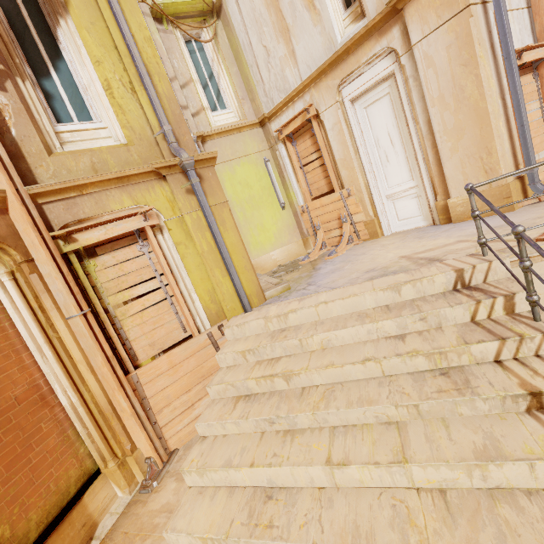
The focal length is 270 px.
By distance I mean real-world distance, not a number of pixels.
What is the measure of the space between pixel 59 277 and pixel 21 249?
570 millimetres

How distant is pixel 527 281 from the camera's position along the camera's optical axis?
2.68 meters

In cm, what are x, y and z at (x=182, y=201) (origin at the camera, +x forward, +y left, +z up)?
(495, 163, 129)

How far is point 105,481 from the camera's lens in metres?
4.01

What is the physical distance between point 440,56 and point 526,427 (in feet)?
21.0

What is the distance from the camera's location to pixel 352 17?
6.55 metres

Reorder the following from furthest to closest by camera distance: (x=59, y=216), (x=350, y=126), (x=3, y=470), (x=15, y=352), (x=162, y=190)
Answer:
1. (x=350, y=126)
2. (x=162, y=190)
3. (x=59, y=216)
4. (x=15, y=352)
5. (x=3, y=470)

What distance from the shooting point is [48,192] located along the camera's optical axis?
3873 mm

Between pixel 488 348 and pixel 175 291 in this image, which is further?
pixel 175 291

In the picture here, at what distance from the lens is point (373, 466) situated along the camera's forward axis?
2.40 meters

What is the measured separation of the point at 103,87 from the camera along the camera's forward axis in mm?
4688

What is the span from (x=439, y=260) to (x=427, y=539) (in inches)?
141

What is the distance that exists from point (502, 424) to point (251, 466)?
2.38 metres

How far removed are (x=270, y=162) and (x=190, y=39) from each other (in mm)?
4637

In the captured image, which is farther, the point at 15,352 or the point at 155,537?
the point at 15,352

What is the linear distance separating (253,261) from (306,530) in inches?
286

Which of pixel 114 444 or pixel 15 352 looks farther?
pixel 114 444

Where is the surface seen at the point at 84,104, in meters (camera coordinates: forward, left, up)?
(4.84, 3.33, 2.97)

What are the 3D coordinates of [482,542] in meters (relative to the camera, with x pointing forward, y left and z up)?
(1.87, -1.45, -1.86)

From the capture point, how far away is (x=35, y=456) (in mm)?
3467

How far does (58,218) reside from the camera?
4.00 meters

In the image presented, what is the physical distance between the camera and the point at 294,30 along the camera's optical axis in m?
7.34

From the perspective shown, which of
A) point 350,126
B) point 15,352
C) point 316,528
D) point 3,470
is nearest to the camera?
point 316,528
